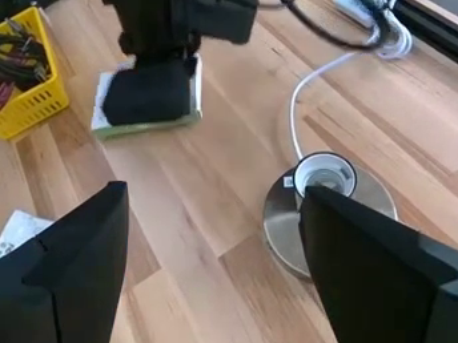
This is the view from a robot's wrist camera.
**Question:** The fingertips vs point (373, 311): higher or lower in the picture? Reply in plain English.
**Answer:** In the picture, the fingertips appear higher than point (373, 311).

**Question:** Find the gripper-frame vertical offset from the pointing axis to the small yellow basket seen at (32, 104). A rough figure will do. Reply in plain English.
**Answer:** It's 9 cm down.

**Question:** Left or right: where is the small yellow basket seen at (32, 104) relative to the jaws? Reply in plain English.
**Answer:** Pretty sure it's left.

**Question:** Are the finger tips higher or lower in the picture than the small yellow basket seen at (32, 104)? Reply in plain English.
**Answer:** The finger tips are lower in the picture.

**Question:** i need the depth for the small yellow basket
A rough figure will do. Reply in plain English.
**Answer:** Looks like 48 cm.

